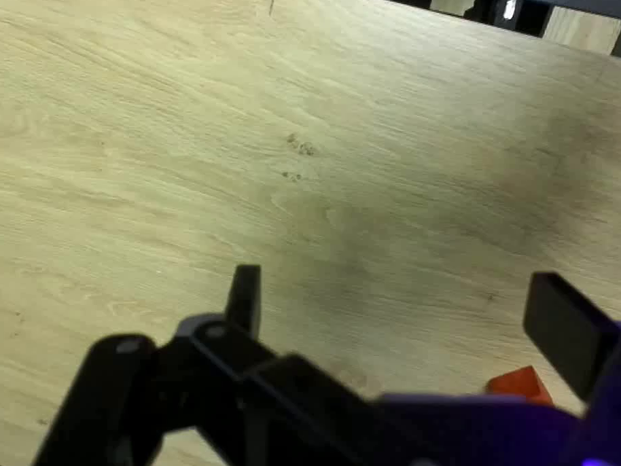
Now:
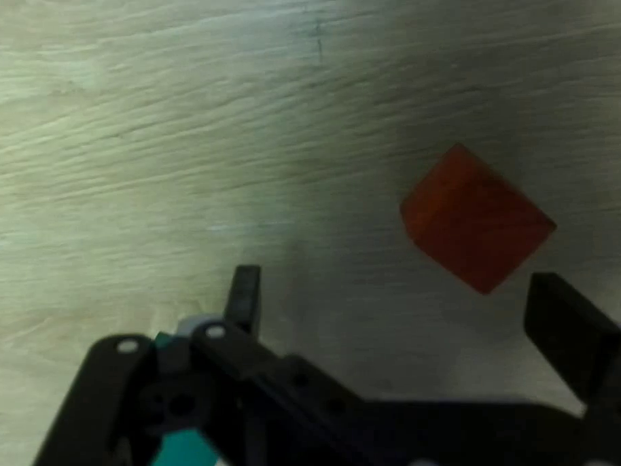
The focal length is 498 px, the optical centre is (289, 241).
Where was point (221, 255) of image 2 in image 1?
[390, 377]
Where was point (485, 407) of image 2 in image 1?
on the gripper
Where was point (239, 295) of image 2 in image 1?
on the gripper
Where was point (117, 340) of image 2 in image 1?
on the gripper
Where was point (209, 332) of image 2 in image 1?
on the gripper
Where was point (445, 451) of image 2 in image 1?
on the gripper
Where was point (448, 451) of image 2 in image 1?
on the gripper
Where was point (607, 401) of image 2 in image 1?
on the gripper
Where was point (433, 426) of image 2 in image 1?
on the gripper
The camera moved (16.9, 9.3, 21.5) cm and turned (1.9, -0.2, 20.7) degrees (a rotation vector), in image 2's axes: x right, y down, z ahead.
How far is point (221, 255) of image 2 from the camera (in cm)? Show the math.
Match in image 1: (390, 377)
Lens distortion: small
Corrected for the turn = (390, 377) rotated by (-1.9, 0.2, -20.7) degrees = (438, 349)
Parallax in x = 438 - 221 = 217 px
Pixels from centre = 438 - 289 = 149 px
Depth = (focal length * move right - pixels from centre * move ahead) / parallax = (498 * 16.9 - 149 * 21.5) / 217 = (8416.2 - 3203.5) / 217 = 5212.7 / 217 = 24.0 cm
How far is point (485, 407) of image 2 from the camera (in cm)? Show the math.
Match in image 1: it moves with the camera, so can't triangulate
Depth ~ 9.5 cm
